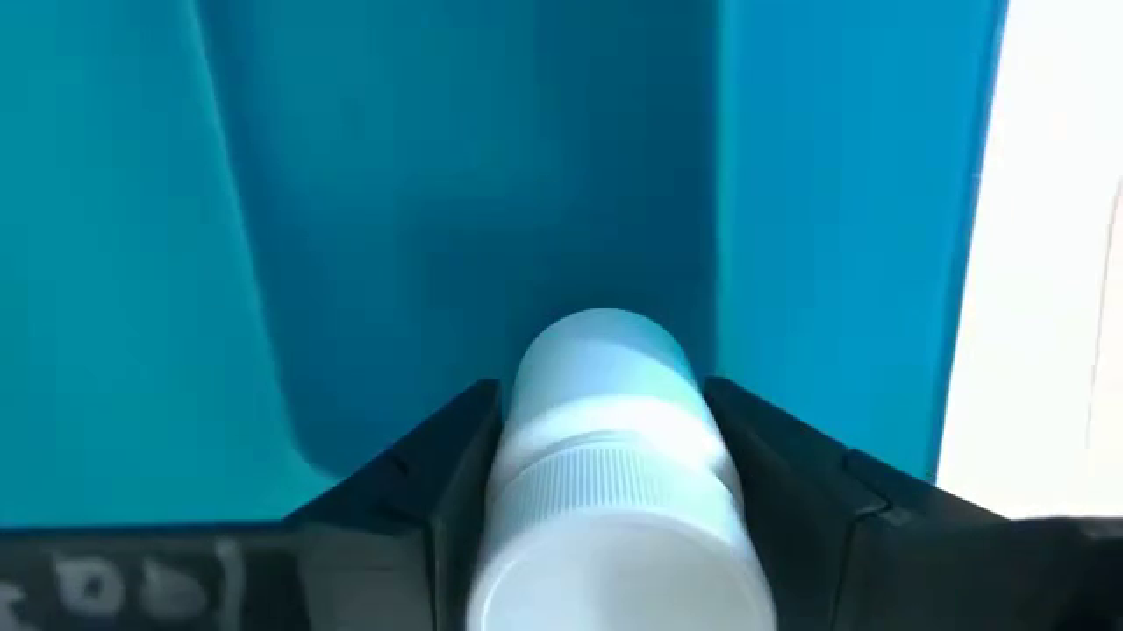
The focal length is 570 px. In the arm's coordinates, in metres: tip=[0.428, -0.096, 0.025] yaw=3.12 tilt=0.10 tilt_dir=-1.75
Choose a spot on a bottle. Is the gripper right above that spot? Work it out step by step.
Bottle: pixel (606, 474)
Spot straight below the gripper: (613, 409)
Offset right in the image ≈ -0.005 m
Offset up in the image ≈ 0.011 m, after correcting for the viewing angle (in raw pixels, the point is below the landing spot)
Image right, in the arm's axes = (cos(yaw), sin(yaw)) = (cos(3.12), sin(3.12)) = (-1.000, 0.022)
Image up, in the arm's axes = (-sin(yaw), cos(yaw)) = (-0.022, -1.000)
Move = offset right × image right + offset up × image up = -0.005 × (-1.000, 0.022) + 0.011 × (-0.022, -1.000) = (0.005, -0.011) m
New position = tip + move = (0.428, -0.096) + (0.005, -0.011) = (0.433, -0.107) m
Distance to move = √(0.005² + (-0.011)²) = 0.012 m
Lined up (within 0.02 m)? 0.012 < 0.02, so yes
